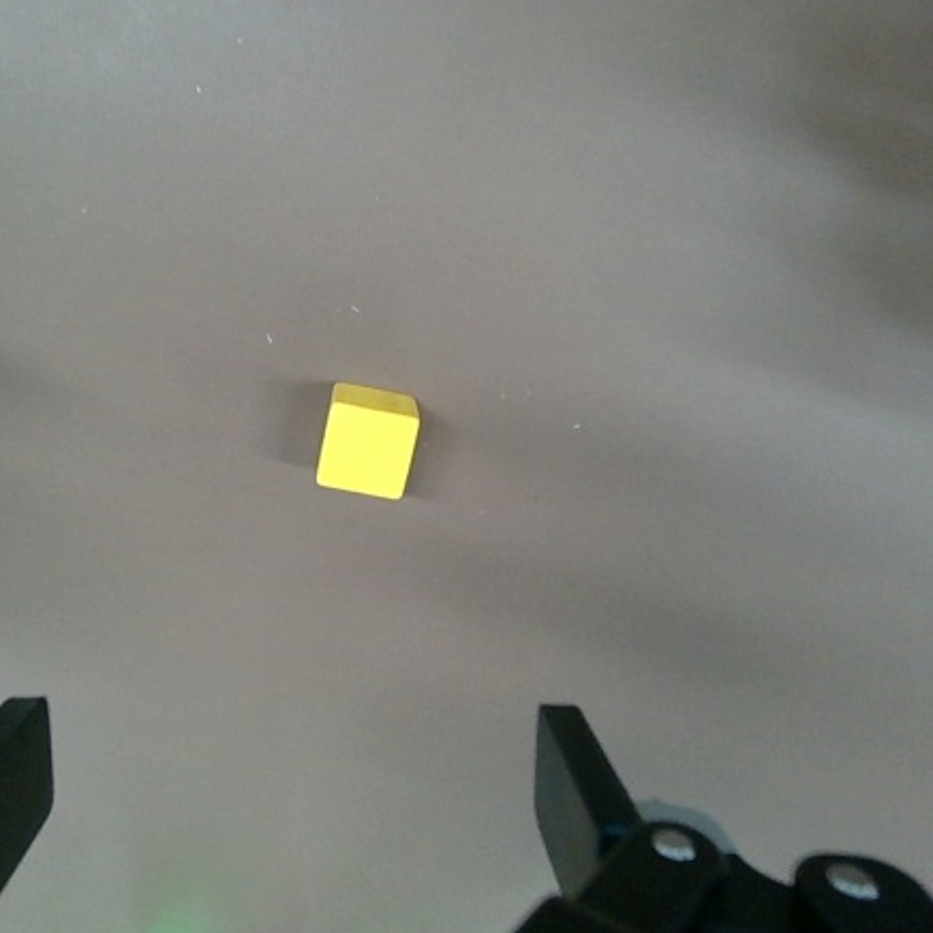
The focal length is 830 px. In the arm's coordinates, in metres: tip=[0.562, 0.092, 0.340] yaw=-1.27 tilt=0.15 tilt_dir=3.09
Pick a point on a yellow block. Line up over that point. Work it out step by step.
Yellow block: pixel (373, 424)
Where the gripper would land: (361, 374)
Gap right in the picture ≈ 0.008 m
Gap up in the picture ≈ -0.019 m
Picture right, in the arm's axes = (cos(yaw), sin(yaw)) = (cos(-1.27), sin(-1.27)) = (0.296, -0.955)
Picture up, in the arm's axes = (-sin(yaw), cos(yaw)) = (0.955, 0.296)
Move = gap right × picture right + gap up × picture up = 0.008 × (0.296, -0.955) + (-0.019) × (0.955, 0.296) = (-0.016, -0.013) m
New position = tip + move = (0.562, 0.092) + (-0.016, -0.013) = (0.546, 0.079) m
Length of the move = √((-0.016)² + (-0.013)²) = 0.021 m
Lined up already (within 0.02 m)? 0.021 ≥ 0.02, so no
